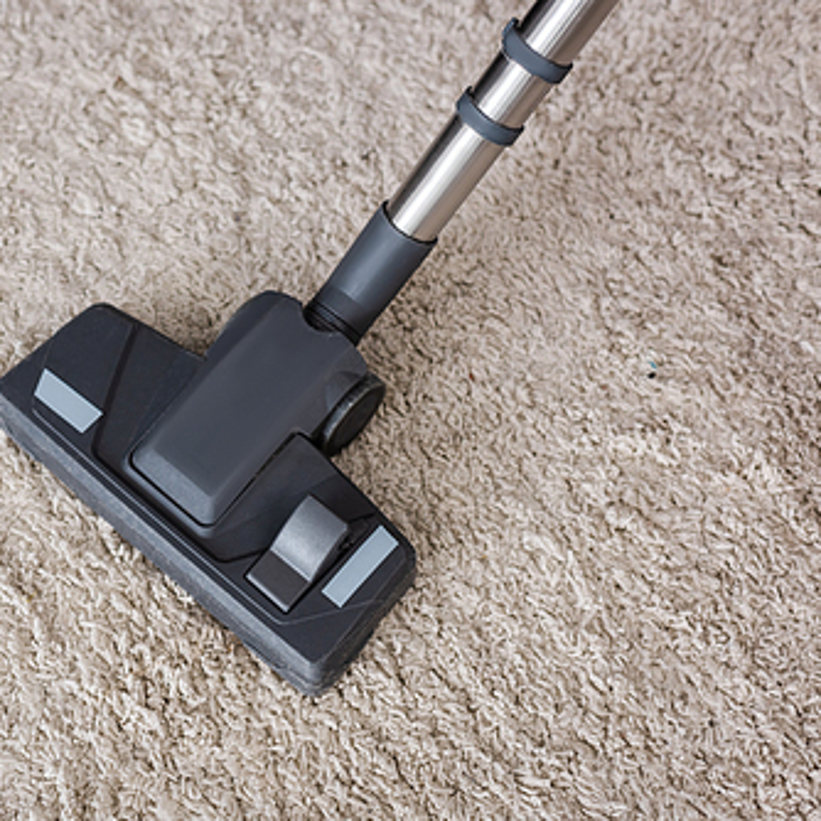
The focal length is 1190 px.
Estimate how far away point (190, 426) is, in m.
0.688
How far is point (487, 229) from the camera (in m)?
0.841
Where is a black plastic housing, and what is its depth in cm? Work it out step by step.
Pixel: (158, 527)
Endpoints: (35, 350), (369, 635)
Span in pixels = √((369 − 35)² + (635 − 350)²) = 439 px
Actual span ≈ 25.5 cm
Distance from the camera = focal length × actual span ÷ span in pixels = 1190 × 25.5 ÷ 439 = 69.1 cm
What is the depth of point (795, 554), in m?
0.754
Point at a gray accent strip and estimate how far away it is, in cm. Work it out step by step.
Pixel: (360, 566)
Endpoints: (330, 598), (389, 534)
Span in pixels = √((389 − 330)² + (598 − 534)²) = 87 px
Actual span ≈ 4.9 cm
Distance from the camera = focal length × actual span ÷ span in pixels = 1190 × 4.9 ÷ 87 = 67.0 cm
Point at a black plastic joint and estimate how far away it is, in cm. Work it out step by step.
Pixel: (367, 278)
Endpoints: (325, 328), (404, 234)
Span in pixels = √((404 − 325)² + (328 − 234)²) = 123 px
Actual span ≈ 7.3 cm
Distance from the camera = focal length × actual span ÷ span in pixels = 1190 × 7.3 ÷ 123 = 70.6 cm
